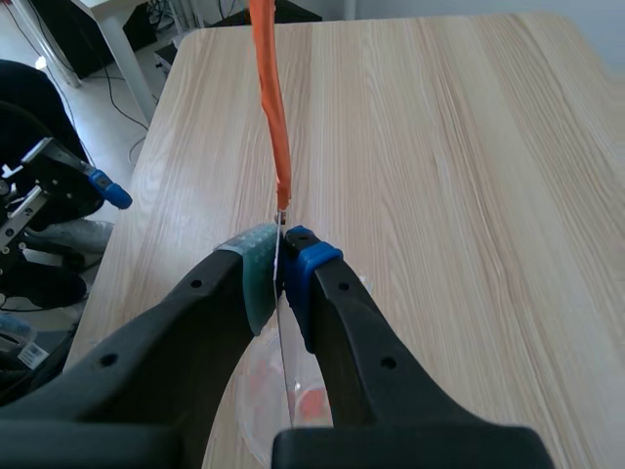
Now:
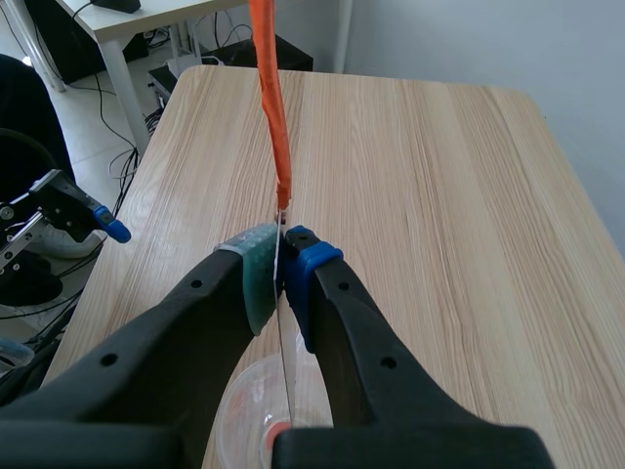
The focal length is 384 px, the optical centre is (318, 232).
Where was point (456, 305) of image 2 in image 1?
[499, 251]
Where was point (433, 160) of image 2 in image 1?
[459, 99]
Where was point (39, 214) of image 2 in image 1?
[38, 188]
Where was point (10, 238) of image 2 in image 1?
[10, 215]
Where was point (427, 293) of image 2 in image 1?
[464, 241]
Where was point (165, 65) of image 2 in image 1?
[171, 43]
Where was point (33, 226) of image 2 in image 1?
[33, 200]
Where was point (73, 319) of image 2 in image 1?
[91, 296]
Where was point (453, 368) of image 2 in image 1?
[501, 320]
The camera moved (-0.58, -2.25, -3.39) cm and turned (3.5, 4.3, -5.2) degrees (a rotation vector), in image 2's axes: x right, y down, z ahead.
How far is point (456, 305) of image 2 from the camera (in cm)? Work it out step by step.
Same point in image 1: (499, 251)
Lens distortion: small
Without the rotation = (499, 251) rotated by (-3.5, -4.3, 5.2) degrees = (463, 288)
Shift in y = 288 − 305 = -17 px
Pixels from centre = 288 − 232 = 56 px
Depth = (focal length × move down − pixels from centre × move ahead) ÷ shift = (384 × (-2.25) − 56 × (-3.39)) ÷ (-17) = (-864 − (-189.84)) ÷ (-17) = -674.16 ÷ (-17) = 39.7 cm
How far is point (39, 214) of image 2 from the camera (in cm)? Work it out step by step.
Same point in image 1: (38, 188)
Lens distortion: small
Without the rotation = (38, 188) rotated by (-3.5, -4.3, 5.2) degrees = (-2, 182)
Shift in x = -2 − 39 = -41 px
Pixels from centre = -2 − 318 = -320 px
Depth = (focal length × move right − pixels from centre × move ahead) ÷ shift = (384 × (-0.58) − (-320) × (-3.39)) ÷ (-41) = (-222.72 − 1084.8) ÷ (-41) = -1307.52 ÷ (-41) = 31.9 cm
